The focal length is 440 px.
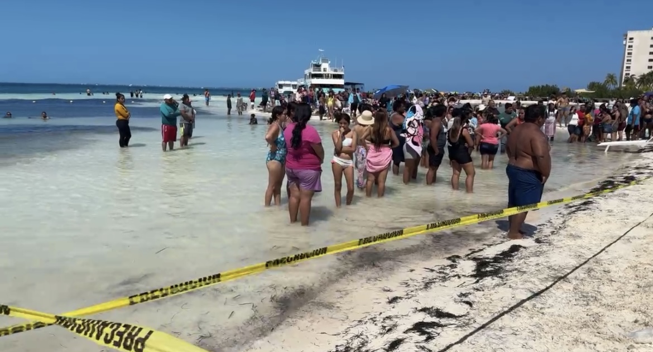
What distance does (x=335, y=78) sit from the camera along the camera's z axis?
49.3 metres

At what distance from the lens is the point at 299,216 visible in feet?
19.8

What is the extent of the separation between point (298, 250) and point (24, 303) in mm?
2520

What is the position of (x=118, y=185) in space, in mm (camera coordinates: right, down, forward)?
(-3760, 171, 7965)

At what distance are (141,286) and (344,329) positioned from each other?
197 centimetres

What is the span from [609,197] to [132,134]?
15.2 metres

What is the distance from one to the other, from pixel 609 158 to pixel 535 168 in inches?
375

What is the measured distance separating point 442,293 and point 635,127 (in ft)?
54.5

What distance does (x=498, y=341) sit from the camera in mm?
2848

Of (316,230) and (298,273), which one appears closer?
(298,273)

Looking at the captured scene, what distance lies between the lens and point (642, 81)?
73.4 m

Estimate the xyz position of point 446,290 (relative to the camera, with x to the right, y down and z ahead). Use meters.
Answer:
(1.01, 0.96, 3.70)

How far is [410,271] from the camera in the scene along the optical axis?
4.20m

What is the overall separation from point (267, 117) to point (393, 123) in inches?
749

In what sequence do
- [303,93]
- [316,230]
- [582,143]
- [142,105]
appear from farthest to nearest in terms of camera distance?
[142,105] > [303,93] > [582,143] > [316,230]

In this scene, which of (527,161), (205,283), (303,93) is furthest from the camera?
(303,93)

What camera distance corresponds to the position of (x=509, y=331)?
9.73 ft

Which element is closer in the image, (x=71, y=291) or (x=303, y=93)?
(x=71, y=291)

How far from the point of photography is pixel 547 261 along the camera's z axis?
14.0 ft

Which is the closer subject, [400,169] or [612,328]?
[612,328]

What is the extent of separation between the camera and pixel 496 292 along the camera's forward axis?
3596mm

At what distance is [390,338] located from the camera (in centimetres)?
298

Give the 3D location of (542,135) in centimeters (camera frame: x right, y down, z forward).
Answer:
(224, -42, 458)
